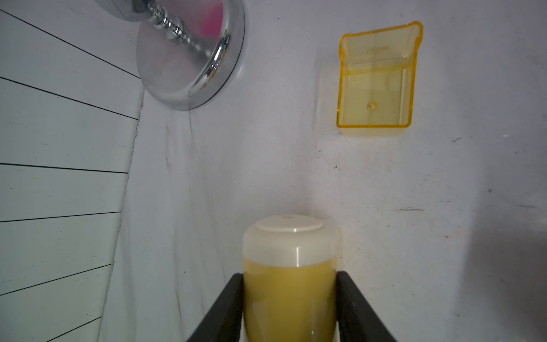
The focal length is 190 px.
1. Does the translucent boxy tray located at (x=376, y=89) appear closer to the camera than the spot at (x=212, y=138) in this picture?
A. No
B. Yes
B
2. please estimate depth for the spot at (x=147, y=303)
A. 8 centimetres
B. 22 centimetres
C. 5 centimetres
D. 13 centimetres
B
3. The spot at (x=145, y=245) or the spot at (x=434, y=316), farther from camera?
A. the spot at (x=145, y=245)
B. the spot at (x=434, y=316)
A
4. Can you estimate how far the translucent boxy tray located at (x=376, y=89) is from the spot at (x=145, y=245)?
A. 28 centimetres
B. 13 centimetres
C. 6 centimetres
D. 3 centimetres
A
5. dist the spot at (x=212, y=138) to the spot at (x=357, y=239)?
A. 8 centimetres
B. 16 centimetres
B
